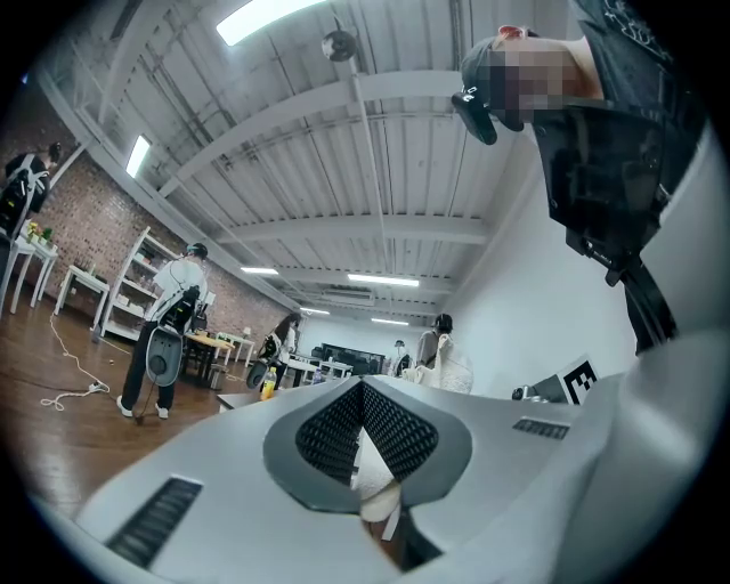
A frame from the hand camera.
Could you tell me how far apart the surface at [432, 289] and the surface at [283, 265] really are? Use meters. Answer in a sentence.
Measured point to point, the surface at [432, 289] and the surface at [283, 265] are 3.89 metres apart.

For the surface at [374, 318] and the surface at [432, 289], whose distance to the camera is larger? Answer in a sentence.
Of the surface at [374, 318] and the surface at [432, 289], the one with the larger depth is the surface at [374, 318].

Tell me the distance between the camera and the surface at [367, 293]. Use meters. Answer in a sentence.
Seen from the camera, the surface at [367, 293] lies at a depth of 4.76 metres.

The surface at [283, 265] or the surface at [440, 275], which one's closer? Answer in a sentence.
Comparing how far the surface at [440, 275] and the surface at [283, 265] are from the camera, the nearer is the surface at [440, 275].

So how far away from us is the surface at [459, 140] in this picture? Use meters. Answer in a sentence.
Along the camera's viewing axis, the surface at [459, 140] is 1.20 metres out.

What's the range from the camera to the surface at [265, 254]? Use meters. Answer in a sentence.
The estimated depth of the surface at [265, 254] from the camera is 4.13 metres.

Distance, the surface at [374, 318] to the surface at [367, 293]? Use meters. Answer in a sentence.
A string stretched from the surface at [374, 318] to the surface at [367, 293] would measure 0.94 metres.

